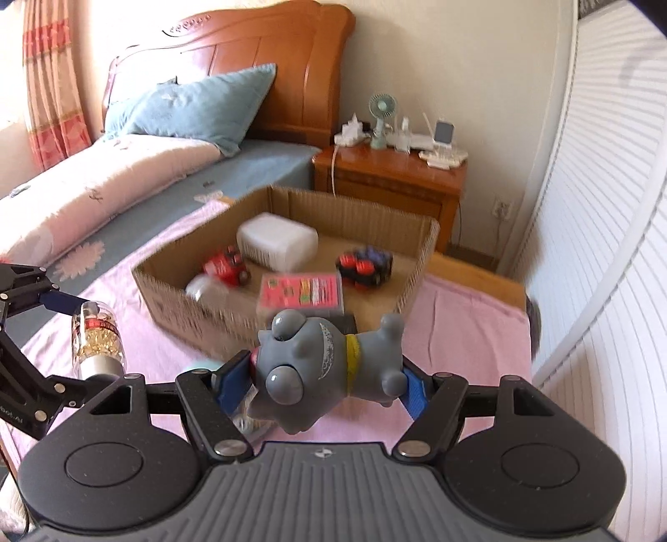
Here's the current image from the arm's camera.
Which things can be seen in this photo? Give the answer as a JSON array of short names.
["black grippers", "grey toy animal", "clear container with pale cap", "cardboard box", "white rounded case", "pinkish-red box", "red toy", "dark blue and red toy vehicle", "pink cloth", "bed", "wooden headboard", "blue pillows", "bedside table", "green fan", "curtain", "white ridged panels", "wall socket"]
At what distance from the camera does the spot at [348, 103] appear (centimeters)? Round it. Just the number.
110
Okay, how far behind the spot at [277, 238] does the spot at [294, 200] sit (centimeters)? Round it. Just the number.
8
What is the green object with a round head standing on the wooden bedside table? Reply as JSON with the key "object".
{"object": "small fan"}
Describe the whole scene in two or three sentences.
A black gripper holds a grey toy animal with a yellow band in front of an open cardboard box containing several small items, set on a pink cloth. A second black arm at the left holds a clear container with a pale cap. Behind them are a bed with a wooden headboard and blue pillows, and a wooden bedside table with a small fan on it.
Tell me the distance from the viewpoint to the grey rubber toy animal at [323, 371]. Measure in centimeters. Round it. Just the number.
11
